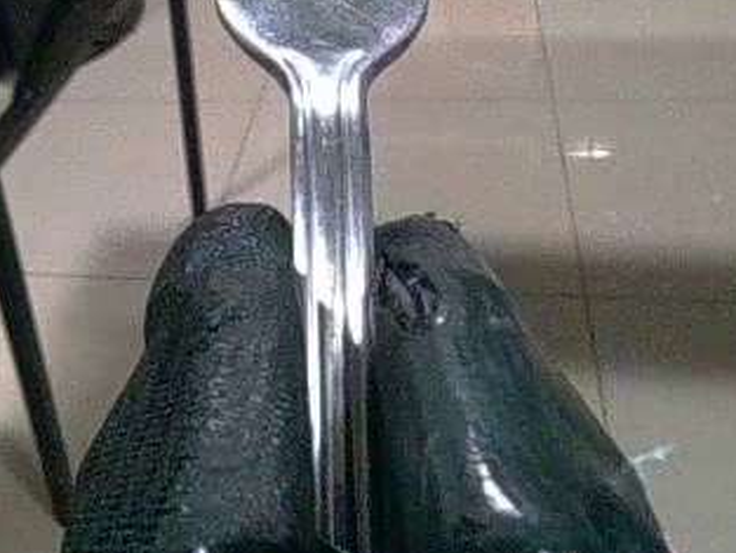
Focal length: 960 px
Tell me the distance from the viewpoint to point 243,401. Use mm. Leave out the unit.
66
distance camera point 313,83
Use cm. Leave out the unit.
10.9
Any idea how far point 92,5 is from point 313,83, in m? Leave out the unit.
0.786
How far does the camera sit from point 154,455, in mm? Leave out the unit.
63
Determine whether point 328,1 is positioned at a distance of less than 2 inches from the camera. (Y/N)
N
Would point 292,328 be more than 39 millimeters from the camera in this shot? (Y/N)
Y
